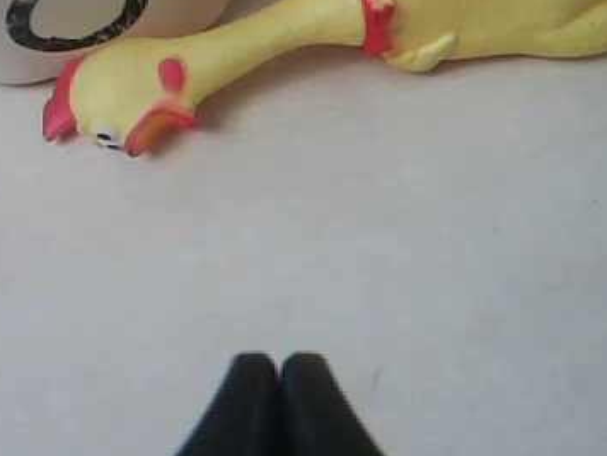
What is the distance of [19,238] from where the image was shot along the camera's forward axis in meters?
0.374

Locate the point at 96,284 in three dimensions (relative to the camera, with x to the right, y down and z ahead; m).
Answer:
(-0.090, 0.024, 0.364)

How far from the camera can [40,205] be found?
38.2 centimetres

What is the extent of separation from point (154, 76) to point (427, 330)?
6.41 inches

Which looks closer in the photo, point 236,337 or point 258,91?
point 236,337

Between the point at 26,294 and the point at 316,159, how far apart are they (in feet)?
0.471

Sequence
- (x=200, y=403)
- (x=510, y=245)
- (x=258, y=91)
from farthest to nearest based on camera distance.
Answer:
(x=258, y=91), (x=510, y=245), (x=200, y=403)

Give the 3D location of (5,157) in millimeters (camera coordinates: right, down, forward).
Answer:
(-142, -33, 394)

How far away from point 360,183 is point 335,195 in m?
0.013

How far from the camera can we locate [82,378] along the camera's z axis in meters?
0.345

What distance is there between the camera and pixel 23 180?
0.388 meters

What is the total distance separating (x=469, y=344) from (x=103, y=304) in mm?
155

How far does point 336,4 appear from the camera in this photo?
0.371 metres

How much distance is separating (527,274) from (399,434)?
3.56 inches

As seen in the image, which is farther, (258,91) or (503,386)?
(258,91)

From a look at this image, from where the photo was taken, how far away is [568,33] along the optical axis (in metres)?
0.399

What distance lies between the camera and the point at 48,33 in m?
0.376

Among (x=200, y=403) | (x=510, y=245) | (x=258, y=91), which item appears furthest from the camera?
(x=258, y=91)

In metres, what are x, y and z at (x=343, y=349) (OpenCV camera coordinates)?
(0.016, 0.050, 0.351)

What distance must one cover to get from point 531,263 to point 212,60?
166 millimetres

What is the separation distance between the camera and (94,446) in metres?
0.332

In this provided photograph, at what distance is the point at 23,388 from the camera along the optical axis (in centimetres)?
34.3

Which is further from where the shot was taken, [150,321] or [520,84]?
[520,84]
